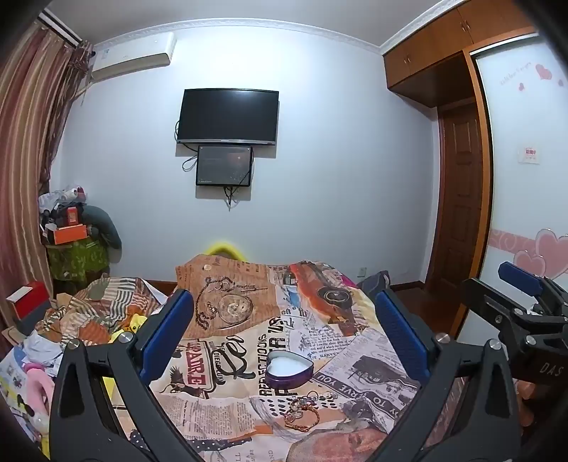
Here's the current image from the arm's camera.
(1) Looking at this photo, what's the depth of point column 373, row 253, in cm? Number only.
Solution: 189.9
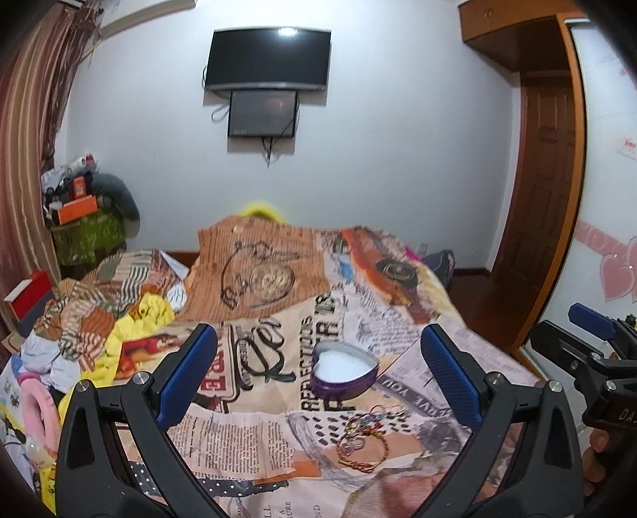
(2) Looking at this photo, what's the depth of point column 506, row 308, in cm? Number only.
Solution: 153.5
